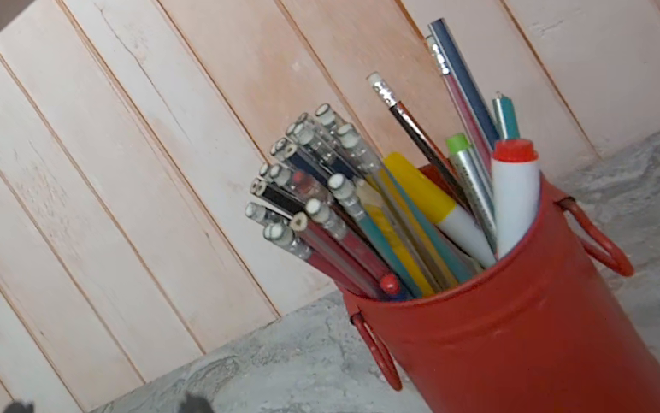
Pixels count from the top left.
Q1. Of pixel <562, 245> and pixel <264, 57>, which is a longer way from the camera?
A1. pixel <264, 57>

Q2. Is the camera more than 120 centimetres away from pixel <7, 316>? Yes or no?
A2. no

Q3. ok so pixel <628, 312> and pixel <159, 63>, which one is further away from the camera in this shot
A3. pixel <159, 63>

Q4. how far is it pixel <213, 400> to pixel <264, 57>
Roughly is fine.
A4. approximately 26 centimetres

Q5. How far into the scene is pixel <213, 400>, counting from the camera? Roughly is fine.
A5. approximately 49 centimetres

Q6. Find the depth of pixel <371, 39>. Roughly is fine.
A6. approximately 45 centimetres

